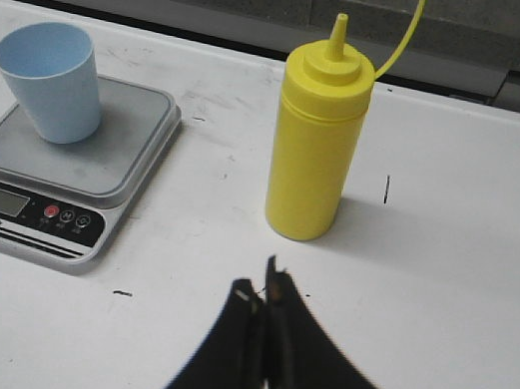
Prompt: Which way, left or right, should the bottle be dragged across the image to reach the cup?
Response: left

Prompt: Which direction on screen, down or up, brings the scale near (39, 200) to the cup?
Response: up

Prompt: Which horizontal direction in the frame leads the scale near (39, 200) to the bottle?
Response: right

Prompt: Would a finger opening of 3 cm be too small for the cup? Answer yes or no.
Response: yes

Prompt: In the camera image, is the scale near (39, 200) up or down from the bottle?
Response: down

